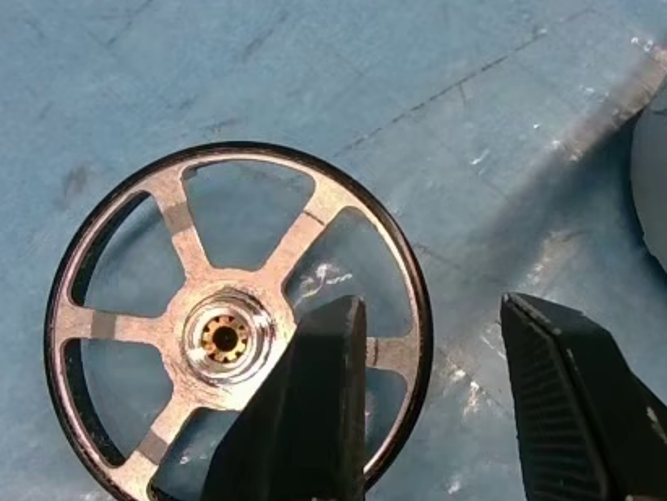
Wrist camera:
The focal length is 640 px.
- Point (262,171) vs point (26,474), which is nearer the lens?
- Point (26,474).
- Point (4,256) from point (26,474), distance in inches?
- 2 in.
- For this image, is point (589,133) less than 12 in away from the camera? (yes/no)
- Yes.
